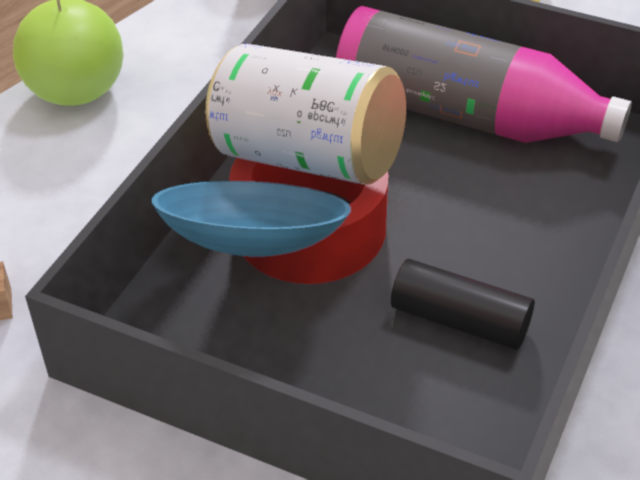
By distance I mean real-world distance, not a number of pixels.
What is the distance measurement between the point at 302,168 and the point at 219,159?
0.127m

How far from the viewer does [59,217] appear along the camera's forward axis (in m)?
0.816

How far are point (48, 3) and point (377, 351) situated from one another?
1.225 feet

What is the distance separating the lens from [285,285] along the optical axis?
0.764m

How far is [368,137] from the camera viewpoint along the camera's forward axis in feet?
2.306

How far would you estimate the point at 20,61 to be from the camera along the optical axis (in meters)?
0.862

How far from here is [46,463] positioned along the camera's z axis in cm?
67.4

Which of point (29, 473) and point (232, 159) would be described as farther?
point (232, 159)

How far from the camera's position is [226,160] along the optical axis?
0.851m

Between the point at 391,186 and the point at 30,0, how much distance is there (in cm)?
156.4

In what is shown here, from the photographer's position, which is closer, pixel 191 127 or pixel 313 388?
pixel 313 388

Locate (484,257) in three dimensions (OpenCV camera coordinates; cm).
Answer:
(11.0, 1.2, 78.0)

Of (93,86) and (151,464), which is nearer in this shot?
(151,464)

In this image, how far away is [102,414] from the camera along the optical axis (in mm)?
698

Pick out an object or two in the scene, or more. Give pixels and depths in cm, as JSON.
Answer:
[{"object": "bottle", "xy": [481, 80], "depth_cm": 82.4}, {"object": "can", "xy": [307, 112], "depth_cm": 70.3}]

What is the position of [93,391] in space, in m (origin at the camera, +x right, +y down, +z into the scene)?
(-0.137, 0.092, 0.705)

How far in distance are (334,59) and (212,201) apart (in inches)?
4.64

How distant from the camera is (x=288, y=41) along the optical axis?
2.932 ft
